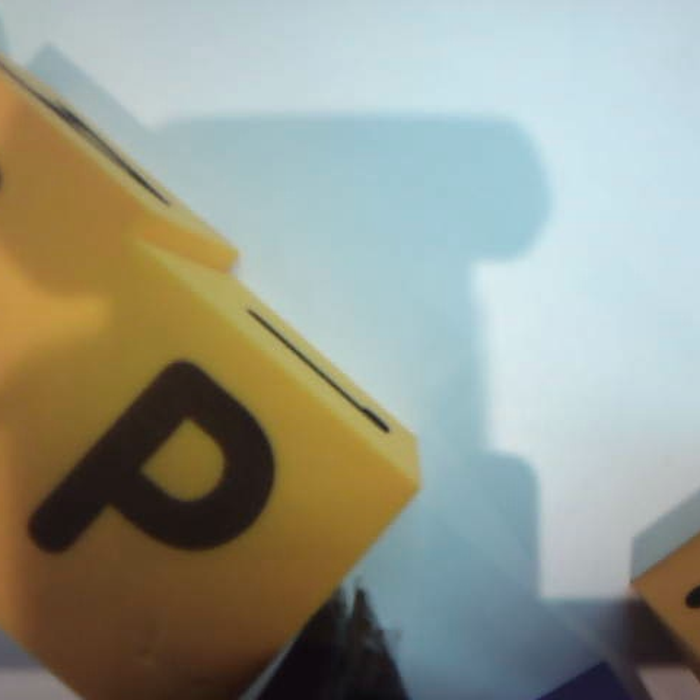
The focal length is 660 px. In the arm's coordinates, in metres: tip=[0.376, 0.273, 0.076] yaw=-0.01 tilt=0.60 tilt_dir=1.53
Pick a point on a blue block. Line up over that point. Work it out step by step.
Blue block: at (597, 677)
Where the gripper would land: (363, 539)
Offset right in the picture ≈ 0.047 m
Offset up in the picture ≈ -0.026 m
Picture right, in the arm's axes = (cos(yaw), sin(yaw)) = (cos(-0.01), sin(-0.01)) = (1.000, -0.010)
Picture up, in the arm's axes = (-sin(yaw), cos(yaw)) = (0.010, 1.000)
Move = offset right · picture right + offset up · picture up = 0.047 · (1.000, -0.010) + (-0.026) · (0.010, 1.000) = (0.047, -0.026) m
Target = tip + move = (0.376, 0.273) + (0.047, -0.026) = (0.423, 0.247) m
Distance to move = √(0.047² + (-0.026)²) = 0.054 m
Lined up before moving (within 0.02 m)? 0.054 ≥ 0.02, so no
